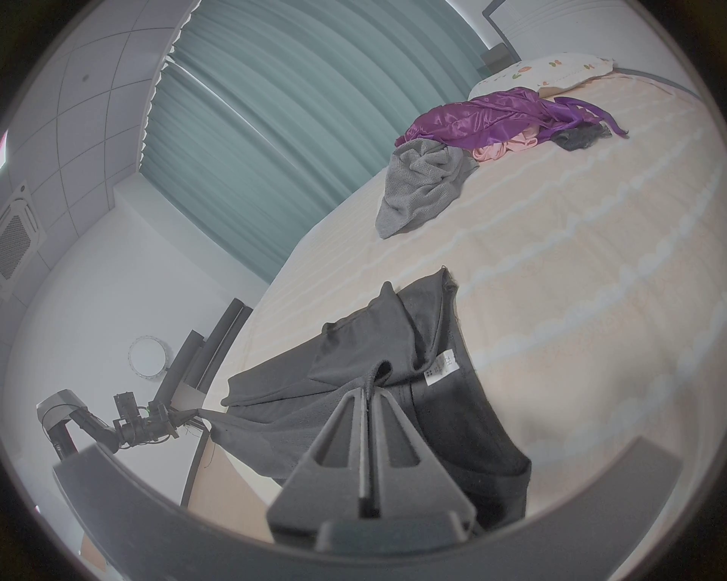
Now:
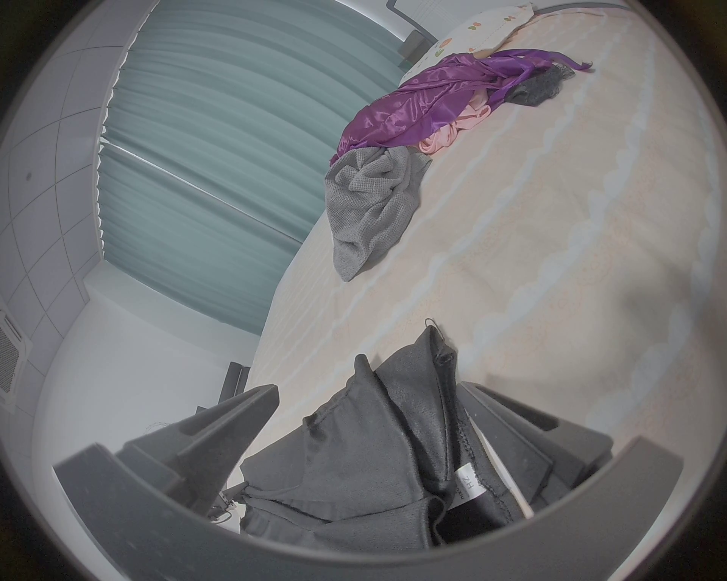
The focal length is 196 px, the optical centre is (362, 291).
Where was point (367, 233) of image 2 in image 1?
[414, 203]
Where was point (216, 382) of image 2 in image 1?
[216, 312]
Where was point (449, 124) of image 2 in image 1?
[501, 142]
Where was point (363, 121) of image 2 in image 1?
[434, 117]
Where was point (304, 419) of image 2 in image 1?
[325, 325]
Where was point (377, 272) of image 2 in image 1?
[412, 235]
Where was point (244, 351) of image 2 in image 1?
[249, 292]
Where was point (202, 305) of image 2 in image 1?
[222, 238]
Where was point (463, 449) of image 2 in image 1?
[449, 341]
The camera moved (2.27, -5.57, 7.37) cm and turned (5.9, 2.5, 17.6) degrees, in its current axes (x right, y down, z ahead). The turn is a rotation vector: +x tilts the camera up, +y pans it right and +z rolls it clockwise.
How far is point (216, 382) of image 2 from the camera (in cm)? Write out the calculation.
In image 1: (216, 312)
Lens distortion: too large to triangulate
Estimated depth ~ 192.5 cm
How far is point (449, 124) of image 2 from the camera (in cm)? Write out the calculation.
In image 1: (501, 142)
Lens distortion: too large to triangulate
Estimated depth ~ 23.5 cm
